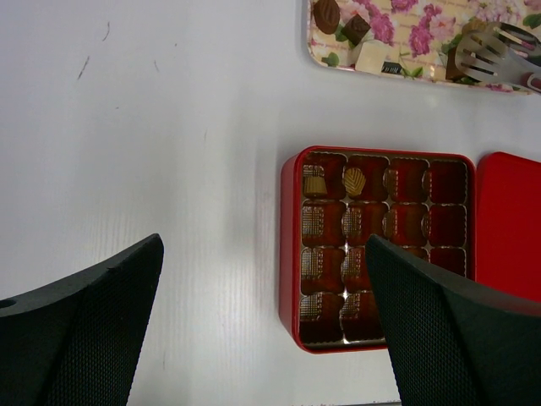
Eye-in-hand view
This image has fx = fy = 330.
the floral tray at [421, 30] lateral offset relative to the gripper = 6.9 in to the right
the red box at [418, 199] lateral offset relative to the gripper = 5.8 in to the right
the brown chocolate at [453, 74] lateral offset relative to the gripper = 8.4 in to the right
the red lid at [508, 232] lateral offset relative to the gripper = 11.3 in to the right
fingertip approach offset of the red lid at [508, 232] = 5.5 in
